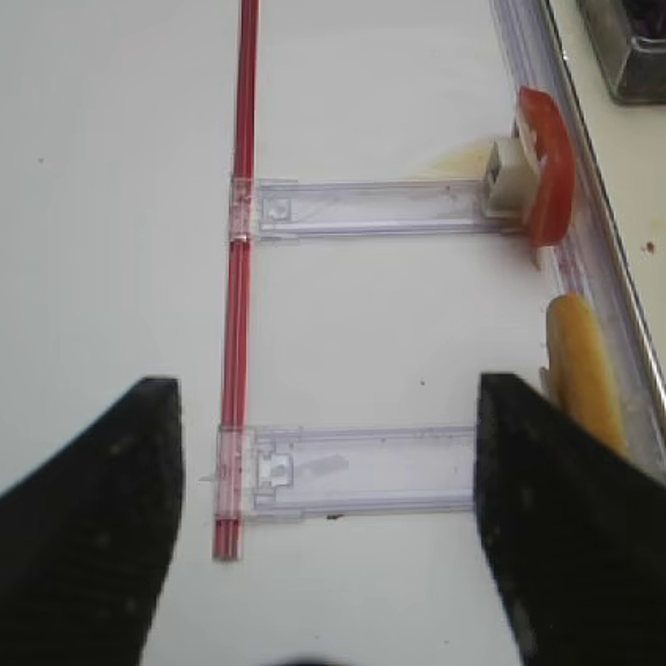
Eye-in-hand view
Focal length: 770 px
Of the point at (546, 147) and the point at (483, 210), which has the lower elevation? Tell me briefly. The one that's lower is the point at (483, 210).
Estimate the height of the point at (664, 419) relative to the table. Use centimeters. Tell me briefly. Measured up from the table, the point at (664, 419) is at 2.0 cm.
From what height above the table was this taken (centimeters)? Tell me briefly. The camera is 33.0 cm above the table.
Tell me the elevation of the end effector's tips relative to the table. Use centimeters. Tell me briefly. To bring its tips level with the table, the hand must descend 21.4 cm.
